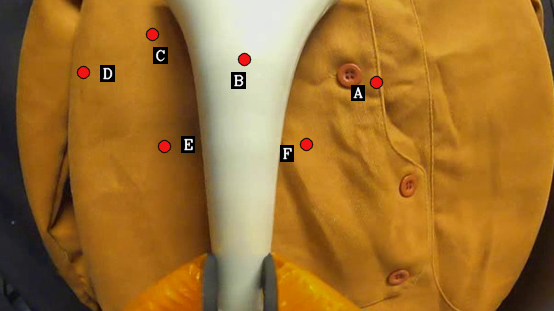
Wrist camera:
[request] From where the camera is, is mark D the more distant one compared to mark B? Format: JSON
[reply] {"result": true}
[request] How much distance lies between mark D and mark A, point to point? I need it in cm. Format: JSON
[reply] {"result_cm": 18.2}
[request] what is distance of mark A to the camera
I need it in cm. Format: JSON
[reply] {"result_cm": 16.0}
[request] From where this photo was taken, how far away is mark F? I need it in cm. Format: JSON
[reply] {"result_cm": 16.5}
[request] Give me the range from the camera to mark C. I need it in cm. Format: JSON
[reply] {"result_cm": 15.7}
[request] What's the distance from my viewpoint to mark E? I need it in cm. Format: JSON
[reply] {"result_cm": 16.7}
